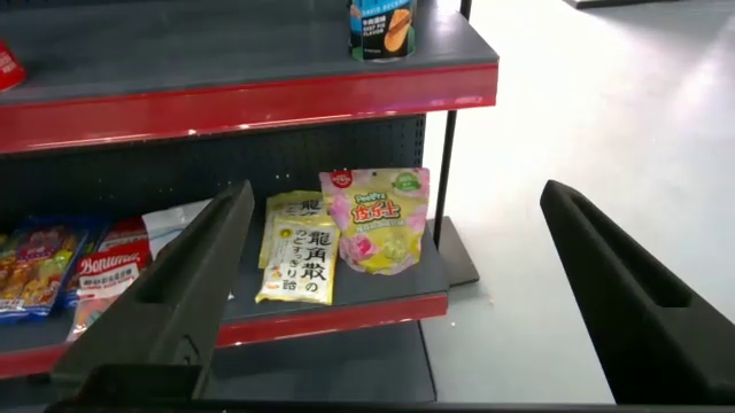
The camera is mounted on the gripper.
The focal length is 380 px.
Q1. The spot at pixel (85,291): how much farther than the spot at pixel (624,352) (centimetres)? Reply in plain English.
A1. Roughly 56.5 cm.

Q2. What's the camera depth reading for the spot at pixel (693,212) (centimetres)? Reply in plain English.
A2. Looks like 160.2 cm.

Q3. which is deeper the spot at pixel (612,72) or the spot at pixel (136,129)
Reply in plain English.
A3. The spot at pixel (612,72).

